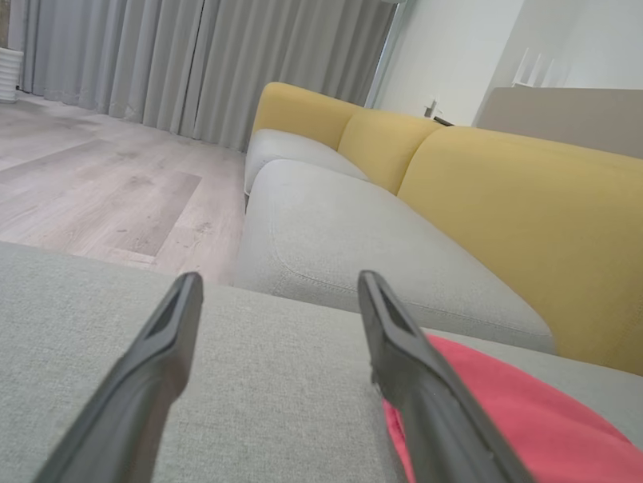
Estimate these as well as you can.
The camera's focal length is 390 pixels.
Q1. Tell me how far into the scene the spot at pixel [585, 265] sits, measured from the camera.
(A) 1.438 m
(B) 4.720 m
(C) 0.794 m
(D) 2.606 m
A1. (C)

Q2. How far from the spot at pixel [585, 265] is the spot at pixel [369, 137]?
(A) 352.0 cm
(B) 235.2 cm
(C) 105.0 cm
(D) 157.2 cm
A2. (D)

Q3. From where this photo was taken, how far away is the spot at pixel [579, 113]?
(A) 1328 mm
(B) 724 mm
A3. (A)

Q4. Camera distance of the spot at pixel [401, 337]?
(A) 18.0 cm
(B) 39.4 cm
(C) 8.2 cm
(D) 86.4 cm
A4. (C)

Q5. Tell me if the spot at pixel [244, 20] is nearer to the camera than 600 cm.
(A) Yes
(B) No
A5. (A)

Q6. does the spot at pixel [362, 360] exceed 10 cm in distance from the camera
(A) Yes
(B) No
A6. (A)

